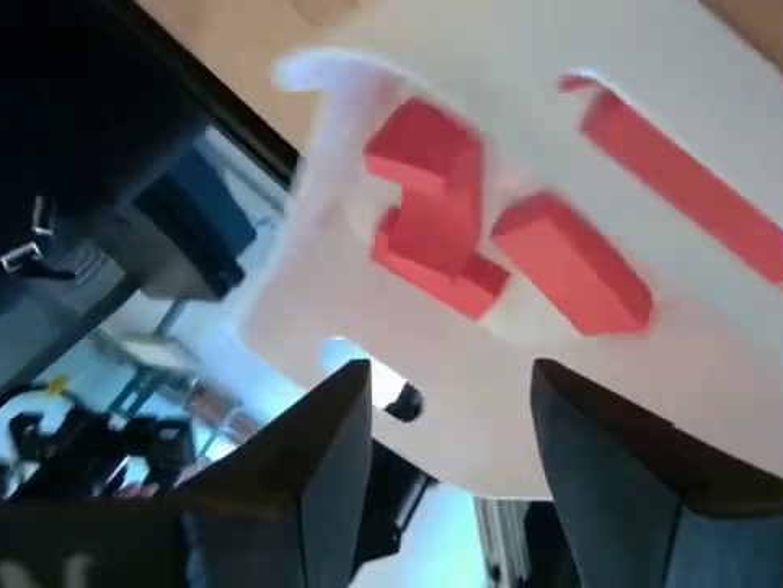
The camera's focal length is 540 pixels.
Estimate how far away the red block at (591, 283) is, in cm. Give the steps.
Real size ≈ 6.3 cm
Endpoints: (514, 206), (637, 330)
Size in pixels = √((637 - 514)² + (330 - 206)²) = 175 px
Depth = focal length × real size / size in pixels = 540 × 6.3 / 175 = 19.4 cm
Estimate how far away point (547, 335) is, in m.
0.23
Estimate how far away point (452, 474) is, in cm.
23.4
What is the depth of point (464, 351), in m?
0.25
